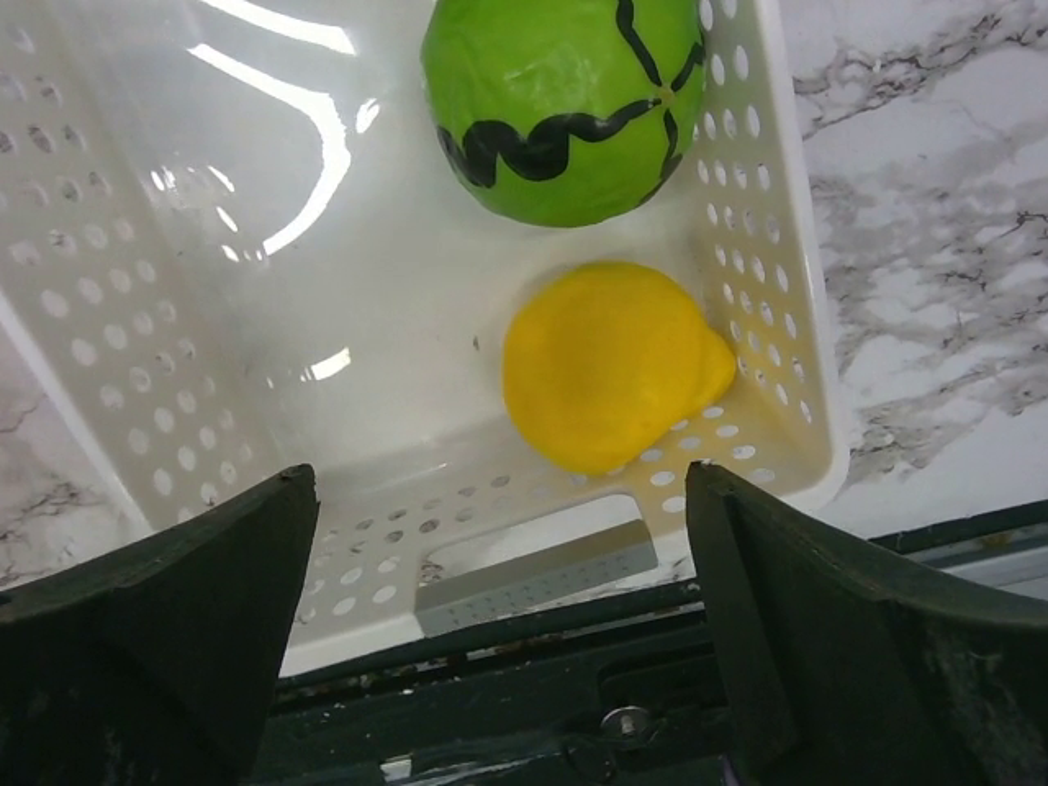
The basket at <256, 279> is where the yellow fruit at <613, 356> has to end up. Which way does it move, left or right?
Left
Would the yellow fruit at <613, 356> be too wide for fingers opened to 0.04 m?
Yes
